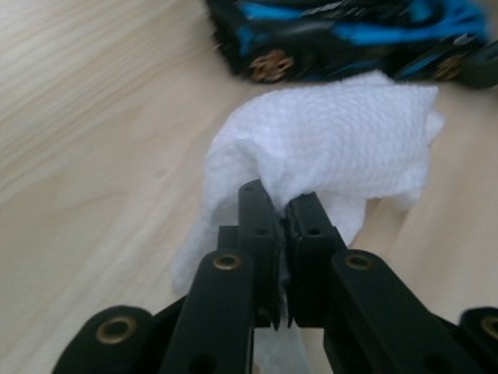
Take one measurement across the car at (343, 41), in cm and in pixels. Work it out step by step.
Physical size ≈ 12.3 cm
Endpoints: (217, 41), (487, 41)
Size in the image = 487 − 217 = 270 px
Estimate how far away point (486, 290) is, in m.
0.124
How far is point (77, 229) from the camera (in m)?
0.111
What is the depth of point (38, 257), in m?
0.106
